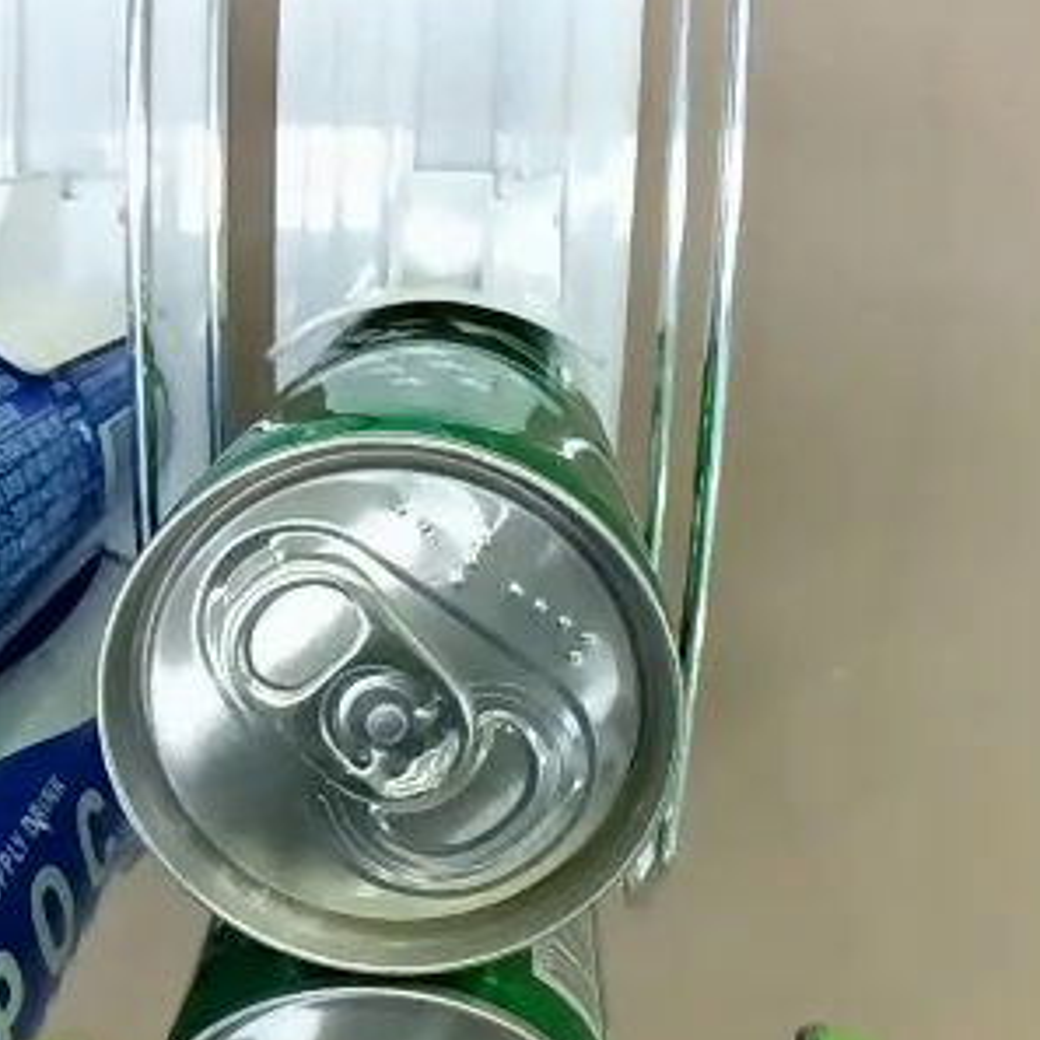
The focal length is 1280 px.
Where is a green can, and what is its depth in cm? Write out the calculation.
Position in the image: (386, 695)
Endpoints: (106, 742), (646, 558)
Apparent span = √((646 − 106)² + (742 − 558)²) = 570 px
Actual span ≈ 4.9 cm
Distance from the camera = focal length × actual span / apparent span = 1280 × 4.9 / 570 = 11.0 cm
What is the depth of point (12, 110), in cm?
21.2
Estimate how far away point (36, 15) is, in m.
0.205
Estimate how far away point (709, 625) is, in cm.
25.5
